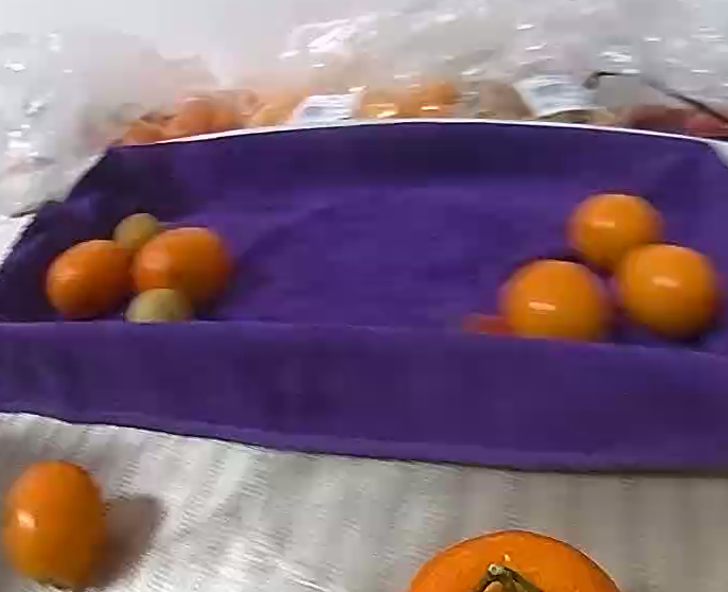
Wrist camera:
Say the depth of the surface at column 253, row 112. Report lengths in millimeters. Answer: 497 millimeters
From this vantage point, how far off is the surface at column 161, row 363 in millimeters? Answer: 205 millimeters
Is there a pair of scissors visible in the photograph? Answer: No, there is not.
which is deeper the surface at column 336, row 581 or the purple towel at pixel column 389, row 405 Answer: the purple towel at pixel column 389, row 405
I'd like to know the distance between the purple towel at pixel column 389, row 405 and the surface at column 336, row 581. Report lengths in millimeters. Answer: 51 millimeters
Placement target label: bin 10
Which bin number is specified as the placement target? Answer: The specified placement target is bin 10.
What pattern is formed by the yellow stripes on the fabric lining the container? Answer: The fabric has no yellow stripes; it is plain purple.
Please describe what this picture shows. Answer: The picture shows several round orange fruits and two smaller greenish-brown round items in a container lined with purple fabric, with more orange fruits on a pale surface in front and clear plastic packaging behind.
